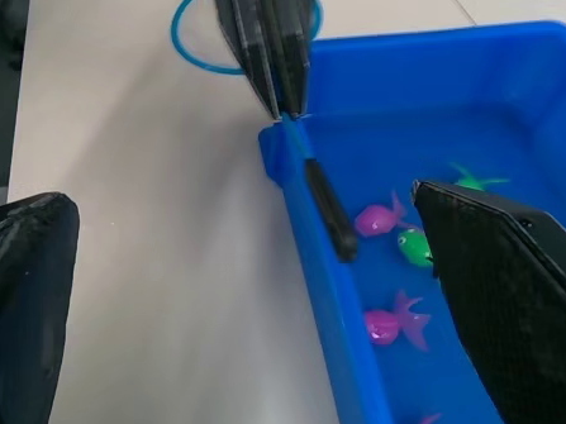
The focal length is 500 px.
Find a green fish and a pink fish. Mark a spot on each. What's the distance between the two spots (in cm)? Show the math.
Green fish: pixel (413, 243), depth ≈ 27.4 cm
Pink fish: pixel (383, 323), depth ≈ 25.4 cm
Difference across the image ≈ 4.4 cm
Depth difference = 27.4 − 25.4 = 2.0 cm
Total distance = √(difference across the image² + depth difference²) = √(4.4² + 2.0²) = 4.8 cm
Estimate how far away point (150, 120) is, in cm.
36.3
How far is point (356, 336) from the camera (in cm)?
19.1
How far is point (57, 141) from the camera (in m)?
0.352
